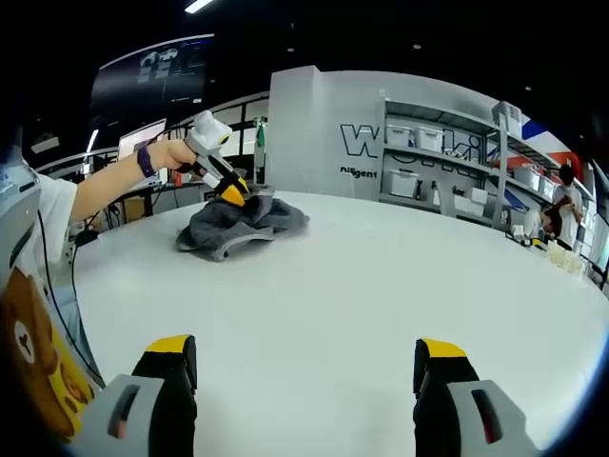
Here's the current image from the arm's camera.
Less than 9 centimetres between the lens and pixel (x=415, y=341)?
[A] No [B] Yes
A
State how much farther from the camera pixel (x=446, y=192) is than pixel (x=223, y=297).
[A] 592.6 centimetres [B] 283.4 centimetres [C] 135.5 centimetres
C
Between pixel (x=270, y=99) and pixel (x=143, y=230), which is further from where the shot was taken?
[A] pixel (x=270, y=99) [B] pixel (x=143, y=230)
A
Has pixel (x=361, y=195) got more than 400 centimetres of space between it and the camera?
[A] Yes [B] No
B
Work out how far pixel (x=169, y=355) is from the camera's viewpoint.
[A] 7.0 centimetres [B] 4.9 centimetres
A
What distance separates pixel (x=223, y=297) from pixel (x=361, y=195)?
[A] 110.5 centimetres [B] 278.0 centimetres [C] 175.3 centimetres
B
